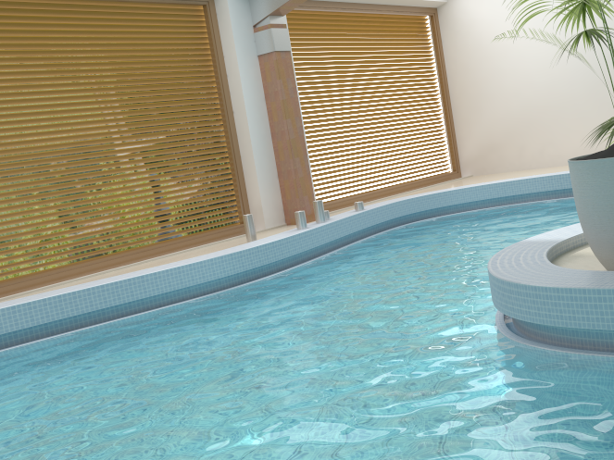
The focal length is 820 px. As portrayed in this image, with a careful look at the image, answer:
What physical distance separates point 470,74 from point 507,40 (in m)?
0.89

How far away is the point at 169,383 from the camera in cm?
473

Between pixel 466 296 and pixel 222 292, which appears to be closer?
pixel 466 296

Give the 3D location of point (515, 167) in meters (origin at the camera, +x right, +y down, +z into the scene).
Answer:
(3.54, -1.07, 13.78)

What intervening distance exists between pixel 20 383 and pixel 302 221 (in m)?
4.11

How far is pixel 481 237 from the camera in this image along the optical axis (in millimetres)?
8464

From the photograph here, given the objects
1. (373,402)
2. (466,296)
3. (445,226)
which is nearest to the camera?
(373,402)

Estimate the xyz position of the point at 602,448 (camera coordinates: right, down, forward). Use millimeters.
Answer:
(1030, 762, 2828)

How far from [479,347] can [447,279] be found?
2126 millimetres

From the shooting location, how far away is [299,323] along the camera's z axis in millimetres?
5752

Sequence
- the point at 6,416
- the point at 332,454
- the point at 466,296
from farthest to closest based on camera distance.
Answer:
the point at 466,296
the point at 6,416
the point at 332,454

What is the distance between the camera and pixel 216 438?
366 centimetres

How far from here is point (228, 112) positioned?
33.8 feet

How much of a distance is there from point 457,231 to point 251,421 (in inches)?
229

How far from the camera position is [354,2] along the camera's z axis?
1237 cm

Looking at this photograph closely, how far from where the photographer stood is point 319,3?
38.6ft

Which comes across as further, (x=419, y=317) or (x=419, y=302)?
(x=419, y=302)

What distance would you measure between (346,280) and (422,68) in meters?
7.96

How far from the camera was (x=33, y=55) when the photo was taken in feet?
28.5

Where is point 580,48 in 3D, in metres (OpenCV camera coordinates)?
(4.31, -2.86, 12.69)

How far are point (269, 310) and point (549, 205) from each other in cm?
526

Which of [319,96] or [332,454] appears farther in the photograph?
[319,96]

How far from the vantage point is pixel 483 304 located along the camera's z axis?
5373mm
